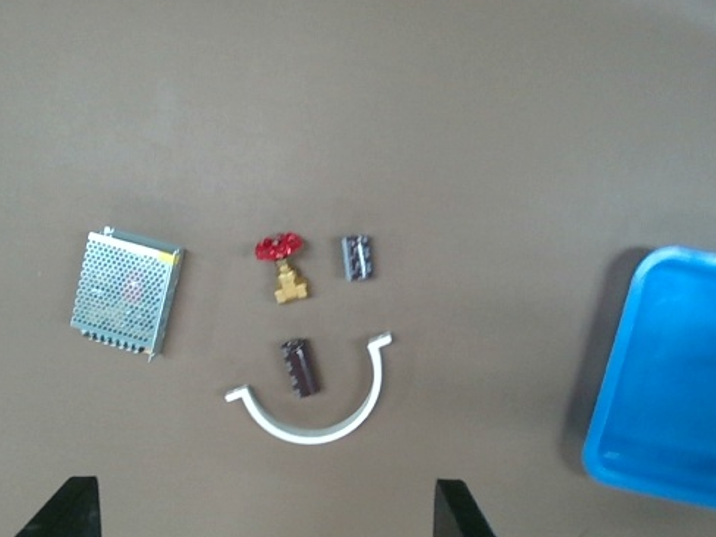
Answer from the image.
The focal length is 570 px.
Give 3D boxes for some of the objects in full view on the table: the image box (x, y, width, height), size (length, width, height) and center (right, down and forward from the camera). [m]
1. white curved handle: [226, 333, 166, 112]; [0.195, 0.095, 0.026]; [-0.041, 0.149, 0.643] m

